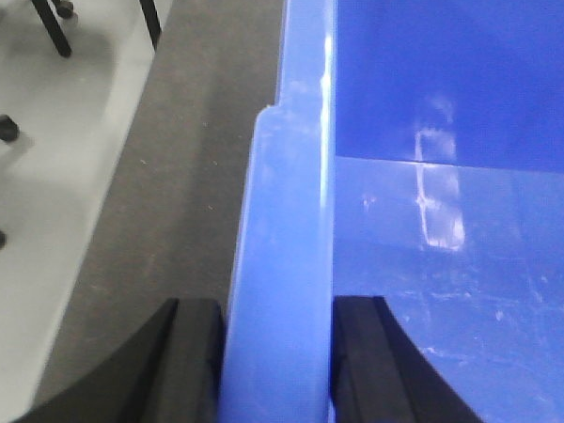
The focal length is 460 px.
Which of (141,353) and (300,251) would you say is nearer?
(141,353)

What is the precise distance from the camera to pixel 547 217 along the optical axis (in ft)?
1.035

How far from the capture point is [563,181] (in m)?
0.327

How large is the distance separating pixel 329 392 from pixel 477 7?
0.649 ft

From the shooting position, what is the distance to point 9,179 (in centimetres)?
155.9

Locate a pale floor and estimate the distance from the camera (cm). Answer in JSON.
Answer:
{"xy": [42, 203], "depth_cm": 150.8}

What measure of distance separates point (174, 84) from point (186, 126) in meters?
0.062

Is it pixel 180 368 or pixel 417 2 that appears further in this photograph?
pixel 417 2

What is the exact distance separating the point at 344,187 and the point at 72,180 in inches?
57.09

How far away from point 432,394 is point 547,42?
218mm

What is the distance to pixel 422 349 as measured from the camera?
0.274 metres

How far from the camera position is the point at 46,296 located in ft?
4.071

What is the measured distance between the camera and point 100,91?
176.6cm

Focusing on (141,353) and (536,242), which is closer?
(141,353)

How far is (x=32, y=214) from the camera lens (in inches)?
58.56

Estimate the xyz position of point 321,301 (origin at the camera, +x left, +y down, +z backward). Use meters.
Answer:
(-0.008, 0.019, -0.100)

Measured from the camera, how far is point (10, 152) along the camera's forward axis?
161.8 centimetres

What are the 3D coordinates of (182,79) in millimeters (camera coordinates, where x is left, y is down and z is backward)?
(103, -137, -474)
